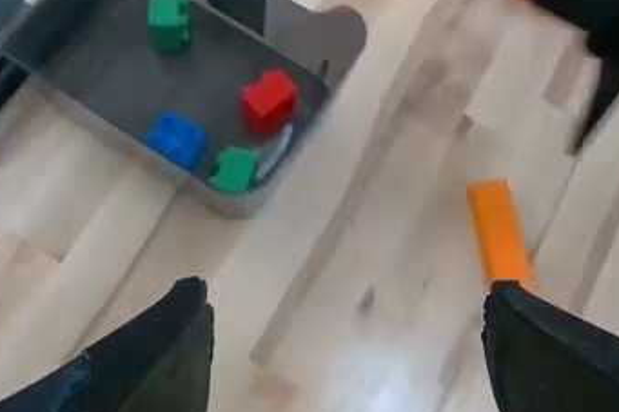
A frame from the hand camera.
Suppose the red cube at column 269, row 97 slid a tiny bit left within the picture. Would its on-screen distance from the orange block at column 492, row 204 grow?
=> yes
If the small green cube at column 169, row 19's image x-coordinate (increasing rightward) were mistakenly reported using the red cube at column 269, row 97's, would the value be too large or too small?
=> too large
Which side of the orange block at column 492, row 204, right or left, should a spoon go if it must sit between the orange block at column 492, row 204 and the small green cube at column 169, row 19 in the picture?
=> left
